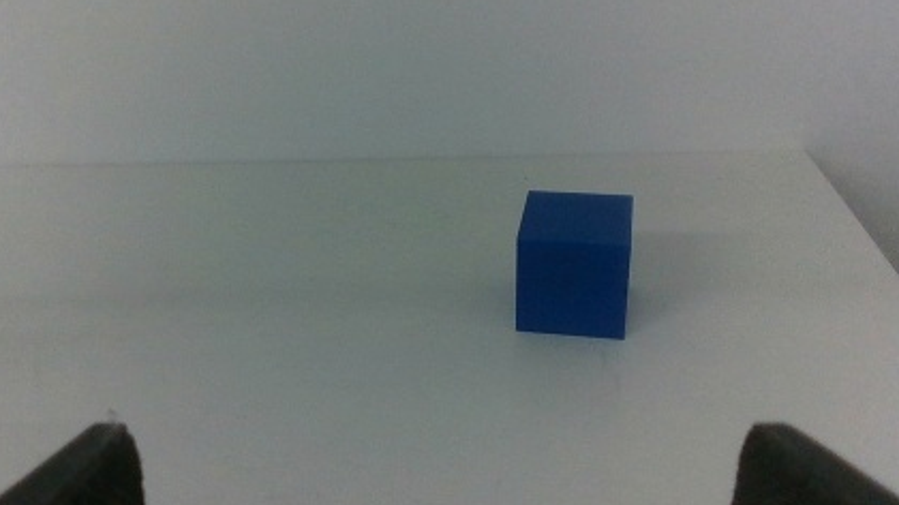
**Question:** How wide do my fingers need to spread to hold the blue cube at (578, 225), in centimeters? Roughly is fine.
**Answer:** roughly 5 centimeters

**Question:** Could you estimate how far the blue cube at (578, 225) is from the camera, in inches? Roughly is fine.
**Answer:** roughly 17 inches

